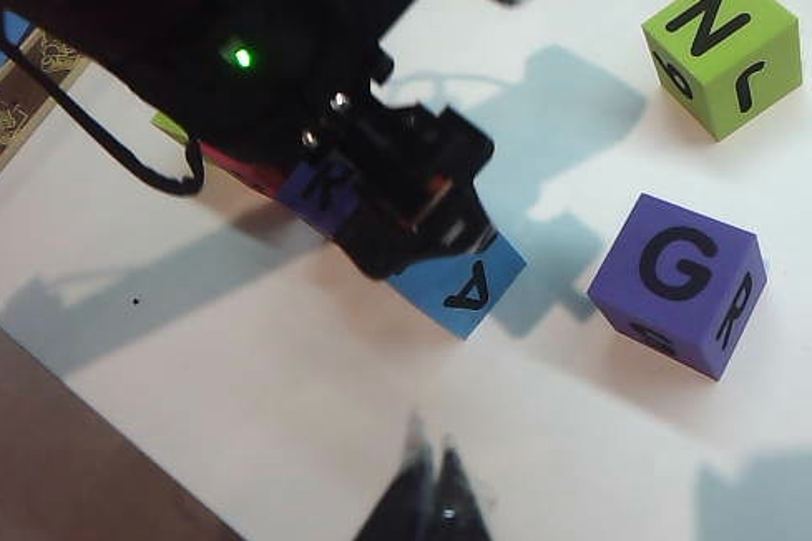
<question>If the gripper moves 100 mm in the direction it points, is it still short of the blue block at (460,281), or not? True or false?</question>
<answer>True</answer>
